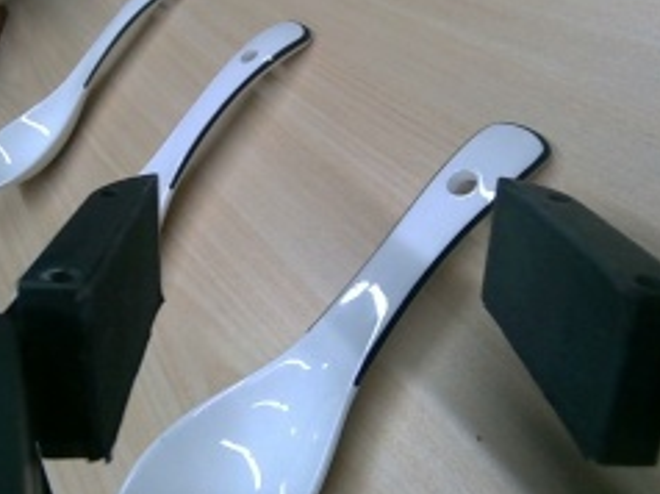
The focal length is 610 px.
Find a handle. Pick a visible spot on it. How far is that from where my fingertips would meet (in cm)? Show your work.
Where the fingertips would meet: pixel (312, 206), depth ≈ 11.2 cm
Handle: pixel (506, 151), depth ≈ 13.5 cm
Ahead = object depth − fingertip depth = 13.5 − 11.2 = 2.3 cm
Right of the fingertips ≈ 4.5 cm
Down from the fingertips ≈ -1.1 cm
Total distance = √(ahead² + right² + down²) = √(2.3² + 4.5² + (-1.1)²) = 5.2 cm
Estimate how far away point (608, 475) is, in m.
0.10
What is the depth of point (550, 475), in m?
0.11
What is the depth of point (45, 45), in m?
0.33
